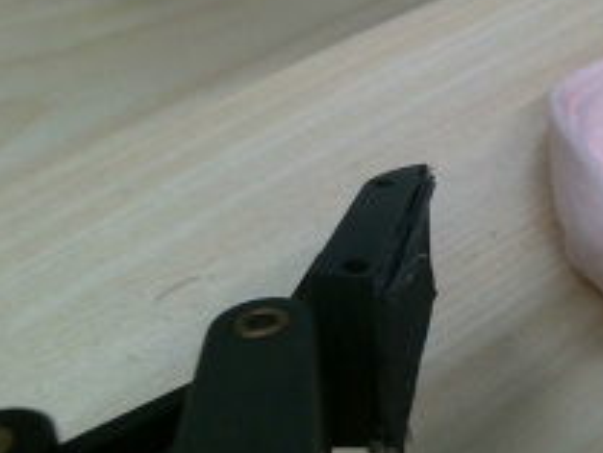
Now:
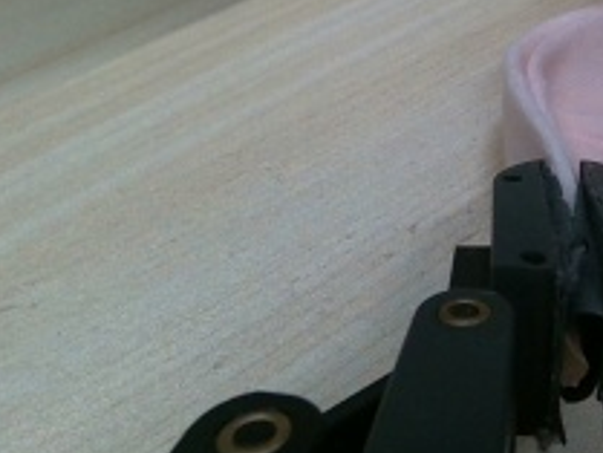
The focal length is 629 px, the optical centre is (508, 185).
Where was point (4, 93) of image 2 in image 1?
[179, 107]
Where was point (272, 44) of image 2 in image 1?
[382, 73]
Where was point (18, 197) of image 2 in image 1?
[195, 192]
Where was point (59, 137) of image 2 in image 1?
[221, 145]
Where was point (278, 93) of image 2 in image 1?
[387, 116]
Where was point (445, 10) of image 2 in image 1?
[523, 47]
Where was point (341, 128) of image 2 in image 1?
[438, 148]
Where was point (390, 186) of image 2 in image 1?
[476, 198]
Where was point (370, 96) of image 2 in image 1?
[461, 122]
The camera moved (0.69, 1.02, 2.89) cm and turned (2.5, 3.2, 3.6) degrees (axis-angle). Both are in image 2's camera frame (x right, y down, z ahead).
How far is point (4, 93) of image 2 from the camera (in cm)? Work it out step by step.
Match in image 1: (179, 107)
Lens distortion: too large to triangulate
Depth by eye ≈ 11.8 cm
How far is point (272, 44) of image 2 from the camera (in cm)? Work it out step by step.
Match in image 1: (382, 73)
Lens distortion: small
With the camera's turn undone = (382, 73) rotated by (-2.5, -3.2, -3.6) degrees = (340, 109)
Shift in x = 340 - 272 = 68 px
Pixels from centre = 340 - 508 = -168 px
Depth = (focal length * move right - pixels from centre * move ahead) / shift = (629 * 0.69 - (-168) * 2.89) / 68 = (434.01 - (-485.52)) / 68 = 919.53 / 68 = 13.5 cm
